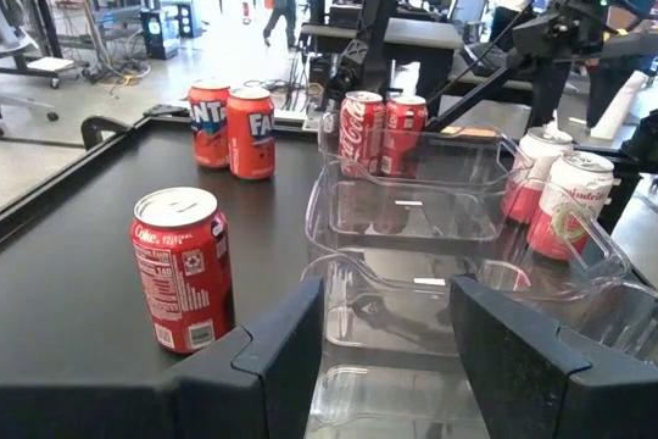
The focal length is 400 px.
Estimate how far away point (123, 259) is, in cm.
41.3
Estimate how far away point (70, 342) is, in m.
0.322
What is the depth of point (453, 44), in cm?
118.2
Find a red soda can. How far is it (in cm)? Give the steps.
Position in the image: (208, 92)
Edge pixels: (209, 79), (209, 166)
Size in the image = 166 - 79 = 87 px
Physical size ≈ 12.8 cm
Distance = focal length × physical size / size in the image = 400 × 12.8 / 87 = 58.9 cm
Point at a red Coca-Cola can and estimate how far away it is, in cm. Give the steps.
Position in the image: (361, 133)
Edge pixels: (339, 133), (381, 136)
Size in the image = √((381 - 339)² + (136 - 133)²) = 42 px
Physical size ≈ 6.8 cm
Distance = focal length × physical size / size in the image = 400 × 6.8 / 42 = 64.8 cm
